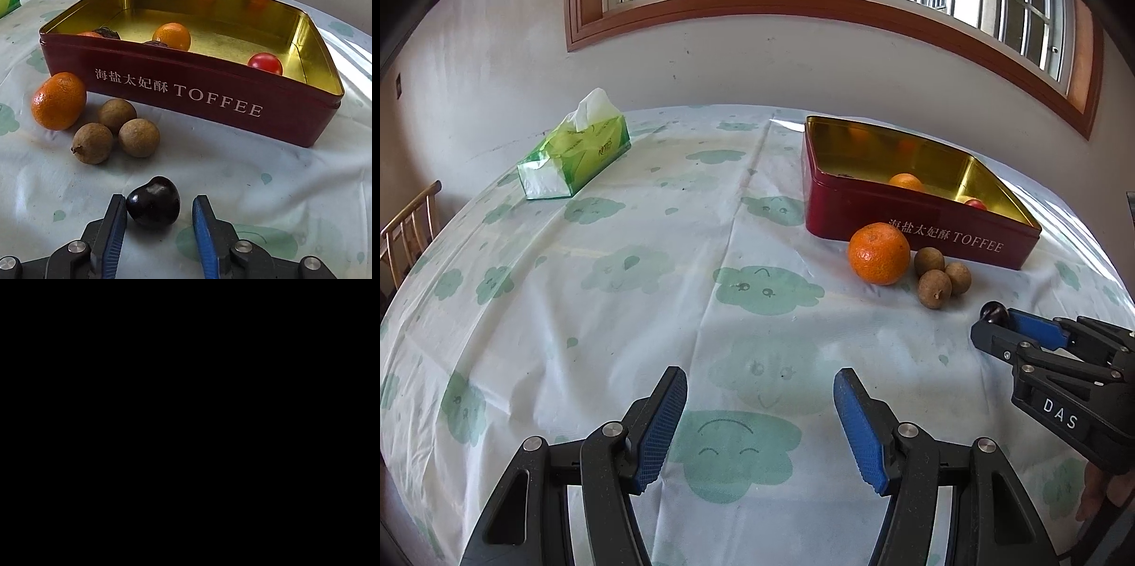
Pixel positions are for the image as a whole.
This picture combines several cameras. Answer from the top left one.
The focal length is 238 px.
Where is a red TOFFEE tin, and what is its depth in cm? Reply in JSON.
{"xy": [199, 95], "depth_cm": 15.4}
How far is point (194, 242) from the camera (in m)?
0.116
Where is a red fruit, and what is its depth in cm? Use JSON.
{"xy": [265, 63], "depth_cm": 17.6}
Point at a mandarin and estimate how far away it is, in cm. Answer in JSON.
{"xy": [59, 101], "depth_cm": 13.9}
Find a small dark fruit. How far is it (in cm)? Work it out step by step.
Pixel: (154, 202)
Edges: (133, 219), (177, 191)
Size in the image = sqrt((177 - 133)^2 + (219 - 191)^2) = 52 px
Physical size: about 2.6 cm
Depth = focal length * physical size / size in the image = 238 * 2.6 / 52 = 11.9 cm
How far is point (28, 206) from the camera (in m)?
0.126
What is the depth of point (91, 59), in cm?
15.9
